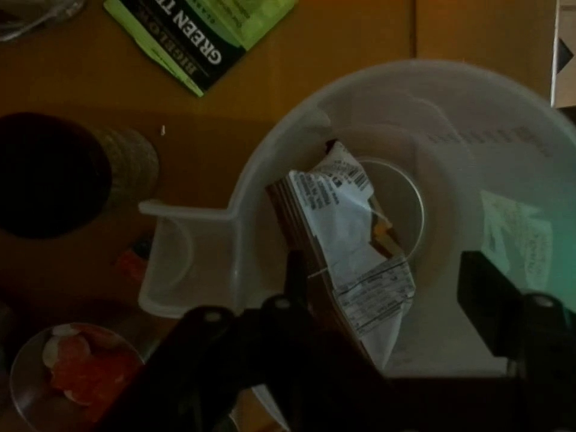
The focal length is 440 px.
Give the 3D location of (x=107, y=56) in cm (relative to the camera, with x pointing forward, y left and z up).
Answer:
(23.9, 9.6, 8.5)

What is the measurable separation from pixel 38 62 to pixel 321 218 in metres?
0.175

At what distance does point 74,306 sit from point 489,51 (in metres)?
0.278

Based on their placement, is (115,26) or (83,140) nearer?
(83,140)

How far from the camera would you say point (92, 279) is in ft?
0.842

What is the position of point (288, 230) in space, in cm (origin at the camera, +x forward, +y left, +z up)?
(18.6, 0.0, -0.6)

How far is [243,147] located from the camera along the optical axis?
0.812 feet

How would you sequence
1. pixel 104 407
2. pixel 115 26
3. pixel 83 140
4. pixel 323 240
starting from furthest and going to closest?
1. pixel 104 407
2. pixel 115 26
3. pixel 323 240
4. pixel 83 140

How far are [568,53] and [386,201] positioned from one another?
40.37 inches

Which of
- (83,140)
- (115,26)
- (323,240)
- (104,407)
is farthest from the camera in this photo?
(104,407)

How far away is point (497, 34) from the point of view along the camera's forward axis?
0.242 m

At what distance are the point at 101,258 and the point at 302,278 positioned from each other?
15.9 centimetres

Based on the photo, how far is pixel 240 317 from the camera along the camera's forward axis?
0.124 meters

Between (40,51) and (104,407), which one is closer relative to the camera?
(40,51)

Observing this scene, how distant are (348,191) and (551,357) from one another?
0.111 metres

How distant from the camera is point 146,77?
0.790ft

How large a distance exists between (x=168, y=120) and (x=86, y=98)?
4.4 cm

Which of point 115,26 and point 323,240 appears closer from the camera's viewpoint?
point 323,240

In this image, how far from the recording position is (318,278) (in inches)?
7.33

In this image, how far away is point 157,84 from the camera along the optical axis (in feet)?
0.792

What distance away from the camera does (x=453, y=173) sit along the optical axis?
9.04 inches

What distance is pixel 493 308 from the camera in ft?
0.443

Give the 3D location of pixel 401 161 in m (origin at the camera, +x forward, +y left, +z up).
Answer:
(0.247, -0.064, 0.031)
